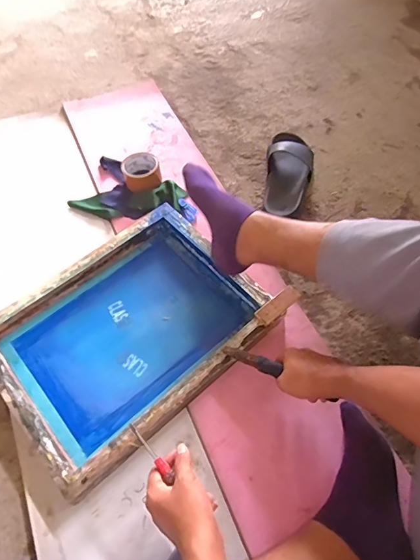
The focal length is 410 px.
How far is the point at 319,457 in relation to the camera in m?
0.654

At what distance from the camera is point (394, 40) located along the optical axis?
1.239 metres

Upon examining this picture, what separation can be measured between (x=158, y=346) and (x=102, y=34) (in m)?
1.107

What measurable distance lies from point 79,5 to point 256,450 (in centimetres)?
152.4

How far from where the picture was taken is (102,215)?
921 millimetres

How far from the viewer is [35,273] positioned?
2.867ft

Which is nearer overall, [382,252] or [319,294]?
[382,252]

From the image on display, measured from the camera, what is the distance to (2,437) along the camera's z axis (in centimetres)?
71.0

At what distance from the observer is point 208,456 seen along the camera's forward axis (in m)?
0.669

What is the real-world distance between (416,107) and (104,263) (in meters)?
0.928

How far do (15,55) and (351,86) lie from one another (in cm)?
103.4

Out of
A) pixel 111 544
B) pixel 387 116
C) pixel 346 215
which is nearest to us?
pixel 111 544

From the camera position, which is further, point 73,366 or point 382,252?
point 73,366

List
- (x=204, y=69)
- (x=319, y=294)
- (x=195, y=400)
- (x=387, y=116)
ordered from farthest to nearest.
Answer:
1. (x=204, y=69)
2. (x=387, y=116)
3. (x=319, y=294)
4. (x=195, y=400)

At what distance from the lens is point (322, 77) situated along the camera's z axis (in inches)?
45.09

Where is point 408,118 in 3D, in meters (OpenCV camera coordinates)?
(0.535, -0.436, 1.077)

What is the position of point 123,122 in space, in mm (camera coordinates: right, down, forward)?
(-229, -418, 1092)

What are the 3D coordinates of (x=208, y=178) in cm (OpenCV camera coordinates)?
(-0.3, -19.6, 78.8)

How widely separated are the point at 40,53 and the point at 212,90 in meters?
0.589

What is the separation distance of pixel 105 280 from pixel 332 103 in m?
0.776

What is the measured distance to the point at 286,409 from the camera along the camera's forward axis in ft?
2.272

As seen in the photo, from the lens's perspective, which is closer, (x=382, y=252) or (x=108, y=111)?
(x=382, y=252)

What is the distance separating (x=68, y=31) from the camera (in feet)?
4.458
